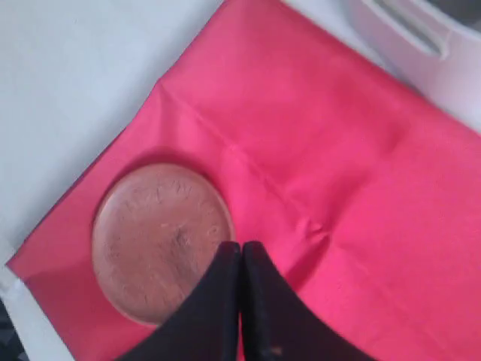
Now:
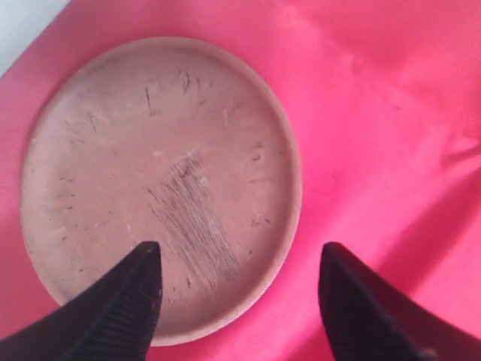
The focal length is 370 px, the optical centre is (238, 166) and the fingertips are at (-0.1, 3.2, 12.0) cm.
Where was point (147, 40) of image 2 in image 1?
[158, 163]
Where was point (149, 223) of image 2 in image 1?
[160, 264]
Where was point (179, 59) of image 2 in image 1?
[174, 174]
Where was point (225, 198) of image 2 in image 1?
[198, 251]
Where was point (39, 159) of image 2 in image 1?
[101, 227]
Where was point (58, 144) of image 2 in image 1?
[111, 219]
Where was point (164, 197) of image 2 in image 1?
[167, 250]
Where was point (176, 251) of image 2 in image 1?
[174, 280]
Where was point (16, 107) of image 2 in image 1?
[87, 197]
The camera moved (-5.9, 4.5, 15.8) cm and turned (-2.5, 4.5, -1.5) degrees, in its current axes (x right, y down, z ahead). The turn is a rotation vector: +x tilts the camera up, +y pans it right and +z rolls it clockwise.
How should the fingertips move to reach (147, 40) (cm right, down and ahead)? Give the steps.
Match in image 1: (158, 163)
Lens distortion: small
With the camera's turn undone = (158, 163) rotated by (2.5, -4.5, 1.5) degrees = (127, 144)
Shift in y = 144 - 40 = 104 px
Pixels from centre = 144 - 166 = -22 px
Depth = (focal length * move down - pixels from centre * move ahead) / shift = (370 * 4.5 - (-22) * 15.8) / 104 = (1665 - (-347.6)) / 104 = 2012.6 / 104 = 19.4 cm
Right of the camera = (x - centre x) * depth / focal length = (147 - 238) * 19.4 / 370 = -4.8 cm
Down from the camera = (y - centre y) * depth / focal length = (40 - 166) * 19.4 / 370 = -6.6 cm
From the fingertips = (right, down, depth) - fingertips = (-4.8, -6.6, 19.4) - (-0.1, 3.2, 12.0) = (-4.7, -9.8, 7.4) cm
Is that point where the fingertips would close? no
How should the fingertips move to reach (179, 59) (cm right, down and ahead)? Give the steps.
Match in image 1: (174, 174)
Lens distortion: small
With the camera's turn undone = (174, 174) rotated by (2.5, -4.5, 1.5) degrees = (144, 156)
Shift in y = 156 - 59 = 97 px
Pixels from centre = 156 - 166 = -10 px
Depth = (focal length * move down - pixels from centre * move ahead) / shift = (370 * 4.5 - (-10) * 15.8) / 97 = (1665 - (-158)) / 97 = 1823 / 97 = 18.8 cm
Right of the camera = (x - centre x) * depth / focal length = (179 - 238) * 18.8 / 370 = -3.0 cm
Down from the camera = (y - centre y) * depth / focal length = (59 - 166) * 18.8 / 370 = -5.4 cm
From the fingertips = (right, down, depth) - fingertips = (-3.0, -5.4, 18.8) - (-0.1, 3.2, 12.0) = (-2.9, -8.6, 6.8) cm
Is that point where the fingertips would close? no
